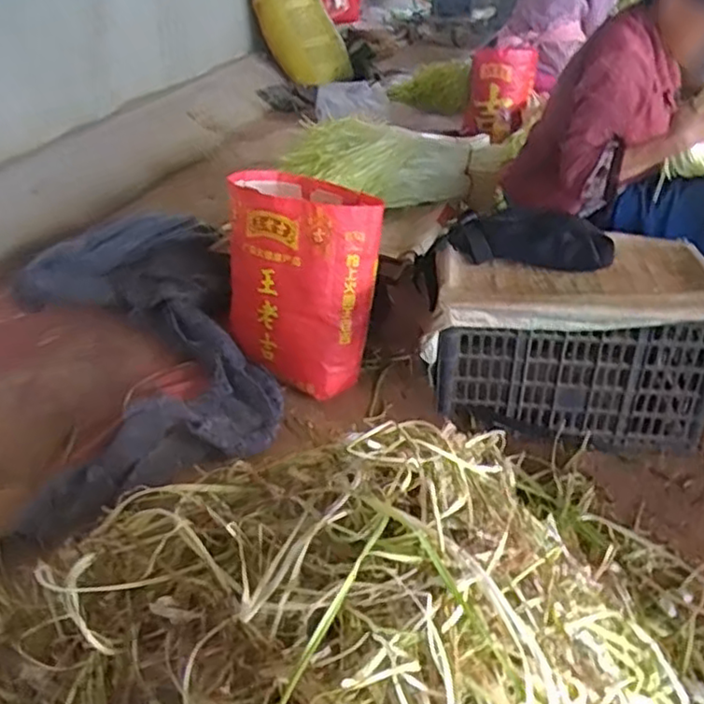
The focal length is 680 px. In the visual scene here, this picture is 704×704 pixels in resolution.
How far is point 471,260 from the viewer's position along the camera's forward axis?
136.9cm

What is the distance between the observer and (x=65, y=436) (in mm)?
1240

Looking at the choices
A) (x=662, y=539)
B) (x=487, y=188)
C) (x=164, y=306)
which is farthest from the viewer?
(x=487, y=188)

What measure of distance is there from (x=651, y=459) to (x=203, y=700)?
3.177 feet

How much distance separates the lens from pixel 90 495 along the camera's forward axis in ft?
3.720

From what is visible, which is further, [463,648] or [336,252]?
[336,252]

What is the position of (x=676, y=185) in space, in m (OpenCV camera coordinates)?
(0.691, -0.355, 1.459)

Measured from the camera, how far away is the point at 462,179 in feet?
6.035

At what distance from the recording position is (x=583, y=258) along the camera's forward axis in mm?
1328

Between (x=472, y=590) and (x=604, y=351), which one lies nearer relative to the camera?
(x=472, y=590)

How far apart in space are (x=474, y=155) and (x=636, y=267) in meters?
0.785

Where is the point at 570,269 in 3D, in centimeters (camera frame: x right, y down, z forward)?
(42.0, -15.8, 131.3)

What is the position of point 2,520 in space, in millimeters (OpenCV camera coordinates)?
(-576, 278, 1129)

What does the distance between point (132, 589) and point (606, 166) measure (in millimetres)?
1198

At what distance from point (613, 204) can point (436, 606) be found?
1.246 metres

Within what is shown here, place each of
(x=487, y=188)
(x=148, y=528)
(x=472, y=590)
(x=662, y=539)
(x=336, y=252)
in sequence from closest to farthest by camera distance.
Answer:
(x=472, y=590) < (x=148, y=528) < (x=662, y=539) < (x=336, y=252) < (x=487, y=188)

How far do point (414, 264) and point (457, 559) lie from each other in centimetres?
107.0

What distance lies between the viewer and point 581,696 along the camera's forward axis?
24.28 inches

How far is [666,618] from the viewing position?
0.961 meters

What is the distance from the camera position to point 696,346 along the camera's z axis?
1.179 metres

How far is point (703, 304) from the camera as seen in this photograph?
1157 mm

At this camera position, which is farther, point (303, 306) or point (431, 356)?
point (303, 306)

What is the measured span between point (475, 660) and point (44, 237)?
1.866 m
